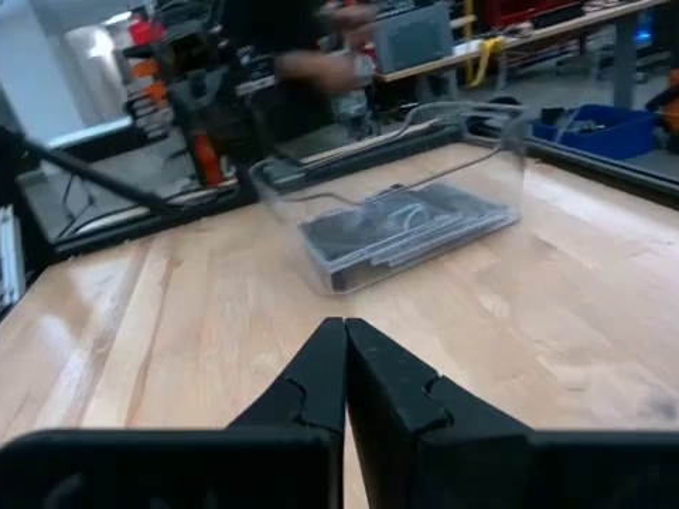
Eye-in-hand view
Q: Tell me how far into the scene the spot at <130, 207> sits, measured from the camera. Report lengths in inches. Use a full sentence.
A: From the viewpoint of this photo, the spot at <130, 207> is 31.6 inches away.
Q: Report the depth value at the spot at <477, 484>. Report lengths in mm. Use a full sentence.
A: In this image, the depth of the spot at <477, 484> is roughly 45 millimeters.
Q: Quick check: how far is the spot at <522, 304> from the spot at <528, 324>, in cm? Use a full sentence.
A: Measured point to point, the spot at <522, 304> and the spot at <528, 324> are 2.5 centimeters apart.
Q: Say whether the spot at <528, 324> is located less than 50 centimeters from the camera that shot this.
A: yes
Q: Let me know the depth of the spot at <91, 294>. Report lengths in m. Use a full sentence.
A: The spot at <91, 294> sits 0.561 meters from the camera.
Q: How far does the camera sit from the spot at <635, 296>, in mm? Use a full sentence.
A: The camera sees the spot at <635, 296> at a depth of 348 millimeters.
